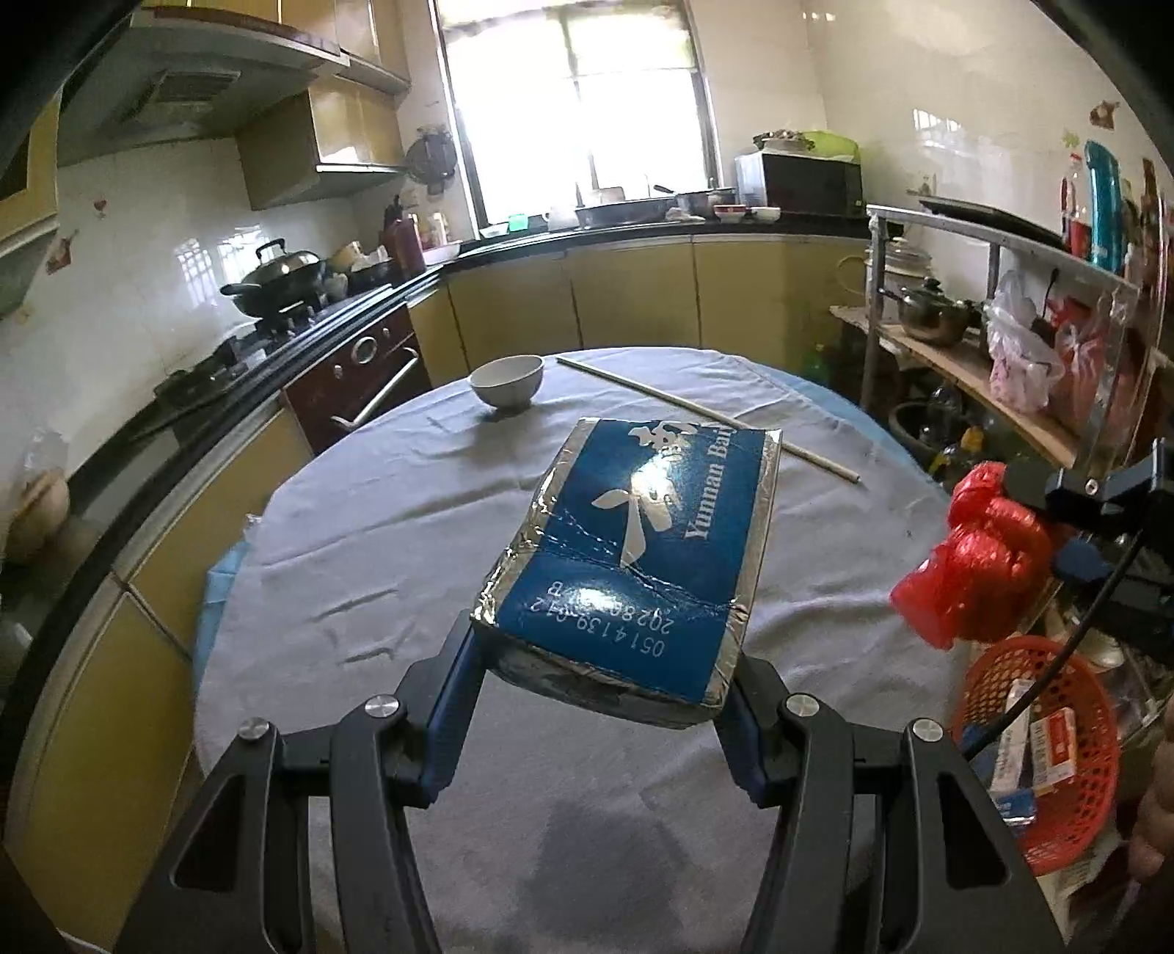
Operator: depth from camera for the white ceramic bowl
Say it as you would aloud.
Robot: sixty centimetres
Operator: Which one is less deep in the scene, the pale thin stick or the grey-clothed round worktop?
Robot: the grey-clothed round worktop
Operator: Please work out how wide the white ceramic bowl is. Say it as you would aloud.
Robot: ten centimetres
